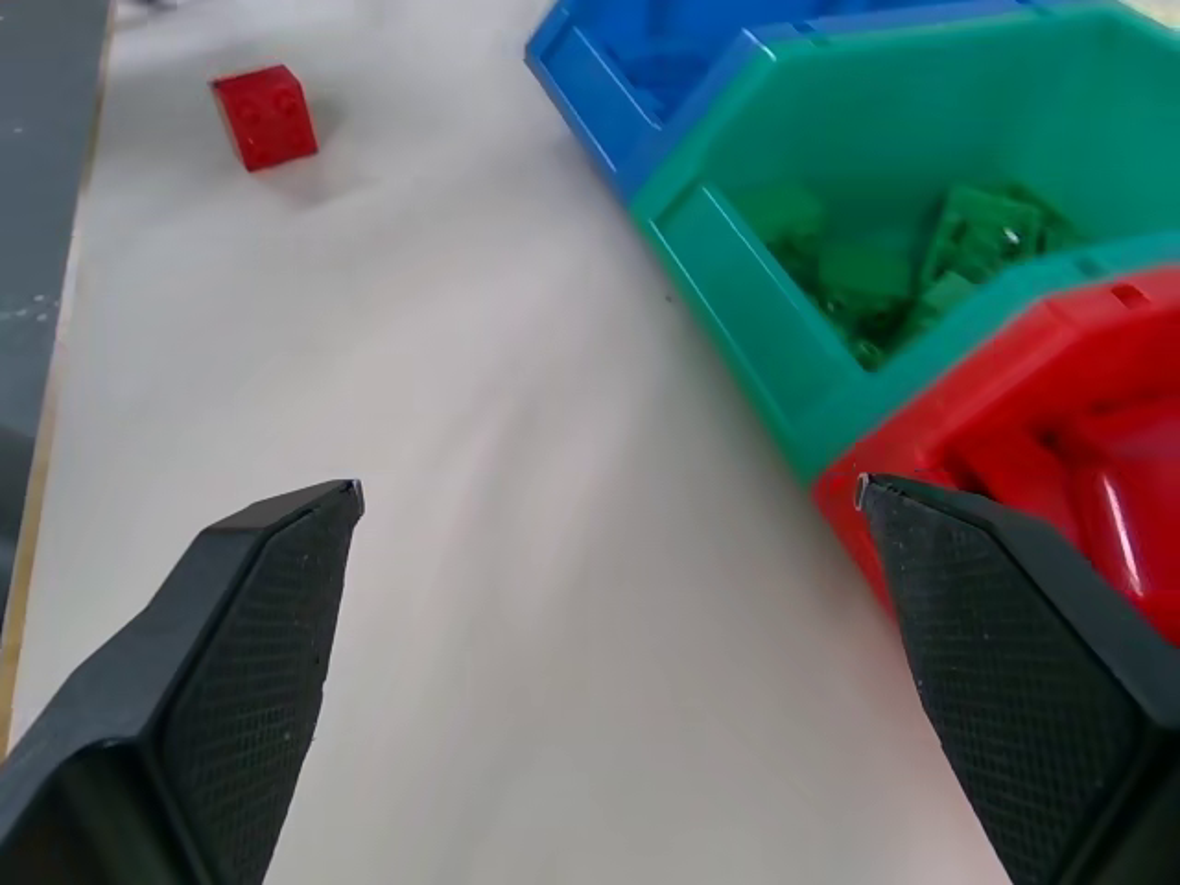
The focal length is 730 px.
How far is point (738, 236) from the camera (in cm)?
21.3
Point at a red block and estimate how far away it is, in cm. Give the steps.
Pixel: (264, 106)
Edges: (230, 127), (307, 104)
Size in pixels = √((307 - 230)² + (127 - 104)²) = 80 px
Real size ≈ 3.2 cm
Depth = focal length × real size / size in pixels = 730 × 3.2 / 80 = 29.2 cm
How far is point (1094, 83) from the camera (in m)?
0.25
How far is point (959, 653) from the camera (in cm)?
7.8
